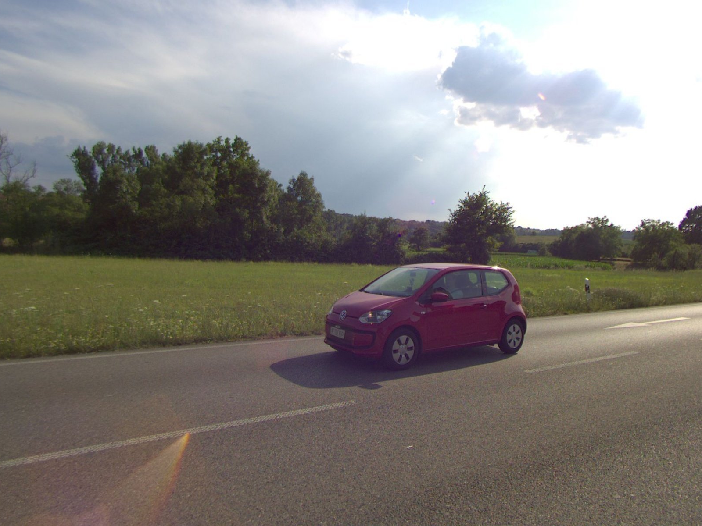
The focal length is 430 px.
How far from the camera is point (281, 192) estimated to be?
50.1m

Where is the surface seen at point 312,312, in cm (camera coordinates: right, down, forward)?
(-90, 112, 1022)

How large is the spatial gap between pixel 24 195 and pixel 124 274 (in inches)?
1072

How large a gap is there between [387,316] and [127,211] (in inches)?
1527

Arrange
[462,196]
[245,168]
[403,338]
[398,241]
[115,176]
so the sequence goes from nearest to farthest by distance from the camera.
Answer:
[403,338] → [115,176] → [245,168] → [398,241] → [462,196]

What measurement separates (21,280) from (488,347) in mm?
12988

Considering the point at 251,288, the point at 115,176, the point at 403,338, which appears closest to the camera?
the point at 403,338

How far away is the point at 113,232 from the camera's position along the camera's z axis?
128ft

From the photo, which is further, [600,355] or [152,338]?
[152,338]

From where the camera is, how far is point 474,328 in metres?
6.74

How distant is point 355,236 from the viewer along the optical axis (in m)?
45.8

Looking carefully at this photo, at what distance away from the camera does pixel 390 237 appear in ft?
157

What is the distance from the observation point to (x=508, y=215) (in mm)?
51901

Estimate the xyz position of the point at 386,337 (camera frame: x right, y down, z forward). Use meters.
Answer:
(0.55, 1.09, 6.60)

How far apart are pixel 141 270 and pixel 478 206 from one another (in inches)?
1739

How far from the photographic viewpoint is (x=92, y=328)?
734 cm

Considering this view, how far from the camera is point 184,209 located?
41.3 m

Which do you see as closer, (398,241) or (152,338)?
(152,338)

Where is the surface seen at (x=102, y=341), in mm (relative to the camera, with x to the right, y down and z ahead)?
(-4036, 1232, 7137)

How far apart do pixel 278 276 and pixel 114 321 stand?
1063 cm

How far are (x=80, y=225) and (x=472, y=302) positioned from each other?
42.6 m

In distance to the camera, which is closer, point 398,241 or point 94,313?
point 94,313

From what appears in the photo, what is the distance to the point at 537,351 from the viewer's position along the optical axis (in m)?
7.15
